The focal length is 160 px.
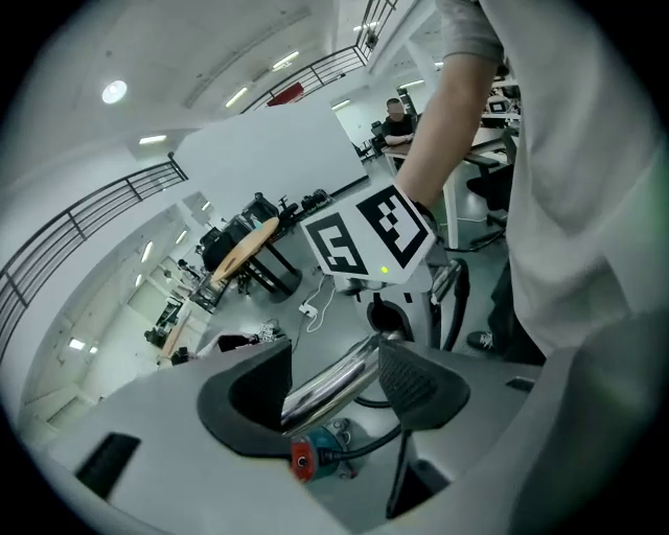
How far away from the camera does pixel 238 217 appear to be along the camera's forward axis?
11.522 ft

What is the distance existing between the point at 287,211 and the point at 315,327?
2.807 metres

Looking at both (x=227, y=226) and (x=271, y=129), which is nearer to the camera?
(x=271, y=129)

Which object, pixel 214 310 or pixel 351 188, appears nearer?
pixel 214 310

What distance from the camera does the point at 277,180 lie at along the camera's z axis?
339.4cm

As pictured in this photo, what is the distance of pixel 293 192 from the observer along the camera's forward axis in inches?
142.32

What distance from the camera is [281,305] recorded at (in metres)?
1.792

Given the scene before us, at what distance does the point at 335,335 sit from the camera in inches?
46.29

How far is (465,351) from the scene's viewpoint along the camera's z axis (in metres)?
0.658

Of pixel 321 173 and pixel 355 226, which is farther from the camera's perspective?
pixel 321 173

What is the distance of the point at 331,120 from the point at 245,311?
4194 millimetres

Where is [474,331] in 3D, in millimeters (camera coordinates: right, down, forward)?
(815, 392, 699)

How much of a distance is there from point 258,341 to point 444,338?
1.556 m

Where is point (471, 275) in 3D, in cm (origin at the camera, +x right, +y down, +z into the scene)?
(98.2, 7.7, 91.4)

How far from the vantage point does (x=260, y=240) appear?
1.334m

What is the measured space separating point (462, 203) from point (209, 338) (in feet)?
13.933

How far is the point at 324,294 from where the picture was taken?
5.129 ft
